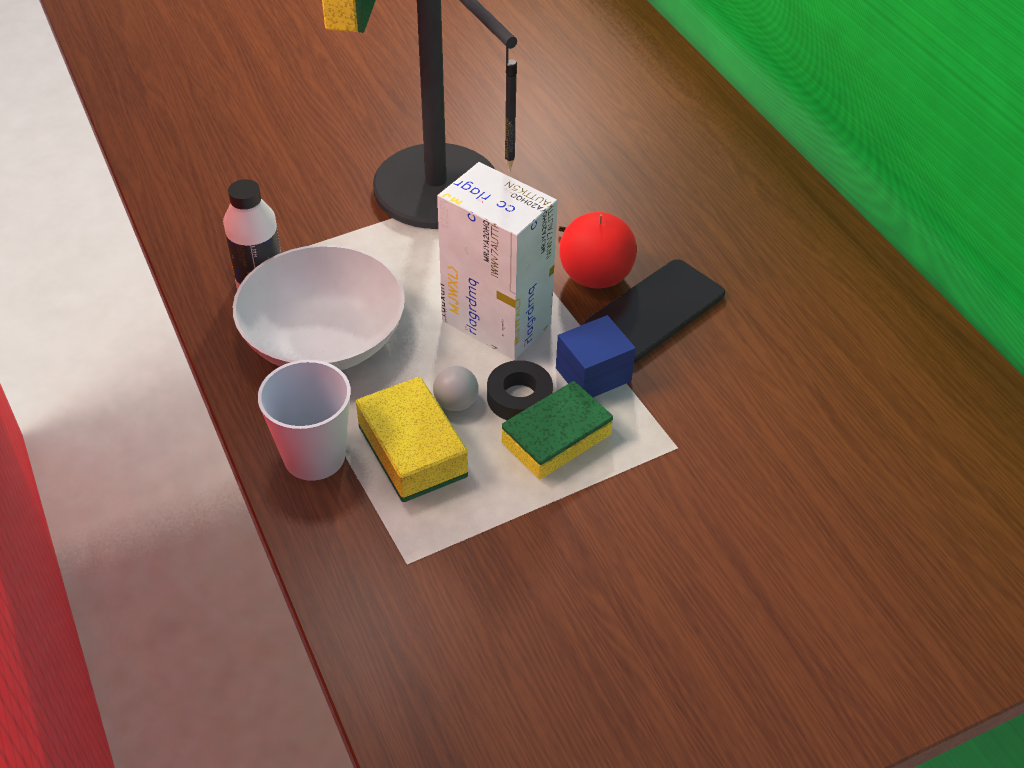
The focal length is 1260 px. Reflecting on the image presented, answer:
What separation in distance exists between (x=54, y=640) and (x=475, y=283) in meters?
0.872

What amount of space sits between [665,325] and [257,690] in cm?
109.0

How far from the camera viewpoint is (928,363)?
48.75 inches

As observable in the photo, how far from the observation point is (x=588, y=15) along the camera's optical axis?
1.650m

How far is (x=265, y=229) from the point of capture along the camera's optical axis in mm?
1226

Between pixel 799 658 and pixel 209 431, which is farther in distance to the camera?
pixel 209 431

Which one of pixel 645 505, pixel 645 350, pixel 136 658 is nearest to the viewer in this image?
pixel 645 505

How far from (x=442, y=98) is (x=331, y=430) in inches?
16.44

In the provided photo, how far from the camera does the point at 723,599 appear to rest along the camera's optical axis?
41.45 inches

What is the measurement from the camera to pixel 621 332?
1.195 metres

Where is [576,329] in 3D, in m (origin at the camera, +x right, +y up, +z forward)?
(0.061, 0.052, 1.196)

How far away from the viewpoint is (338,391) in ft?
3.658

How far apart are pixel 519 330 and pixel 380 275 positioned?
15.7 centimetres

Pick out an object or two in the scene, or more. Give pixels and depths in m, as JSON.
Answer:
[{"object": "phone", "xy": [661, 305], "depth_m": 1.275}, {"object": "sponge", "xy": [412, 439], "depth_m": 1.114}]

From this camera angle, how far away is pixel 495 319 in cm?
120.9

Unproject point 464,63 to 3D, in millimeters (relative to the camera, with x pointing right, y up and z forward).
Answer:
(-59, 401, 1572)

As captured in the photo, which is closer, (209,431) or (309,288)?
(309,288)

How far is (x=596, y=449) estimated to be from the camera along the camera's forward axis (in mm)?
1158
